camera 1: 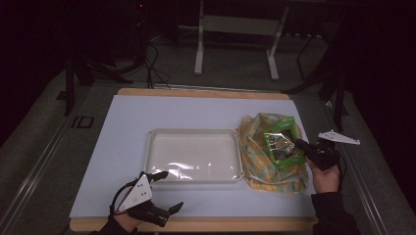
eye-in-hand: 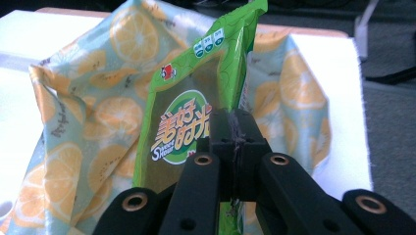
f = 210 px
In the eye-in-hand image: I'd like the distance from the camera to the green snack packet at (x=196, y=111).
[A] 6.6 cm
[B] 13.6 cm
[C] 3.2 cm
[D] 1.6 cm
B
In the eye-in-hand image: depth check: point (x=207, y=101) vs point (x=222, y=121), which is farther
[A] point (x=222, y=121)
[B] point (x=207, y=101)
B
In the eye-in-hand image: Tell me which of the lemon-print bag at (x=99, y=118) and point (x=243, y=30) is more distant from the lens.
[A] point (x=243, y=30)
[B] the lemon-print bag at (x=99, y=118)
B
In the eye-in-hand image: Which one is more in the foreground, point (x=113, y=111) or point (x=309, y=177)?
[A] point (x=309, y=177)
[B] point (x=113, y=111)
A
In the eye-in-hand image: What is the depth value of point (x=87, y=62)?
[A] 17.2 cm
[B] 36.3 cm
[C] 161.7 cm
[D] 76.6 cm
A
